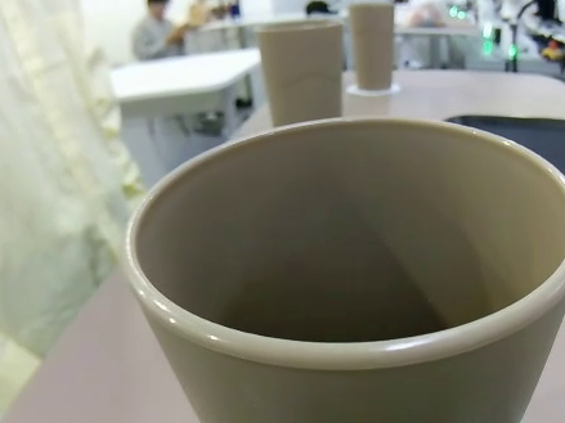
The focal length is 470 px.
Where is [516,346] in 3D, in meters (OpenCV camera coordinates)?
(0.033, 0.019, 0.058)

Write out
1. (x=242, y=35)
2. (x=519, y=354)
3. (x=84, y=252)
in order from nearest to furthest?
(x=519, y=354) → (x=84, y=252) → (x=242, y=35)

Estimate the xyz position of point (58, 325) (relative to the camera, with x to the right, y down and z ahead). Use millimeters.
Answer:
(-297, 144, 558)

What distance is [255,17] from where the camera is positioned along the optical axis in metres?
3.448

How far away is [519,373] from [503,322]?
13 millimetres

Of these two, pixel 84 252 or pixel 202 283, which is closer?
pixel 202 283

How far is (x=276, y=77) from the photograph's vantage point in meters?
0.431

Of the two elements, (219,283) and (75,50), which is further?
(75,50)

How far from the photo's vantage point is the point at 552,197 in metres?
0.080

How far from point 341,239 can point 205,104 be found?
3.586ft

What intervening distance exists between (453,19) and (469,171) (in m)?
2.287

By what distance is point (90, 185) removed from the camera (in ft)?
1.982

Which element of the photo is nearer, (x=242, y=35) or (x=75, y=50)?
(x=75, y=50)

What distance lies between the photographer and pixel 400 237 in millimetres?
121

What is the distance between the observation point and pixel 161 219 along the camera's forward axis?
3.65 inches

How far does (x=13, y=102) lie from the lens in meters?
0.481

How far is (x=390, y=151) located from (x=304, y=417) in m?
0.072

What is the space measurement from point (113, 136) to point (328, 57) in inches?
19.30

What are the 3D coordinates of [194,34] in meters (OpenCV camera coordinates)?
(-0.701, -1.395, 3.481)

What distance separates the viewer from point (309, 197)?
4.68 inches

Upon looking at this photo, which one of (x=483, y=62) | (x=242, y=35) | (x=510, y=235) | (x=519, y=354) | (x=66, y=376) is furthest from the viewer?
(x=242, y=35)

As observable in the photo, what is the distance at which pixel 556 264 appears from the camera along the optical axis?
0.077m

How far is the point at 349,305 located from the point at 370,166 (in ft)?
0.139
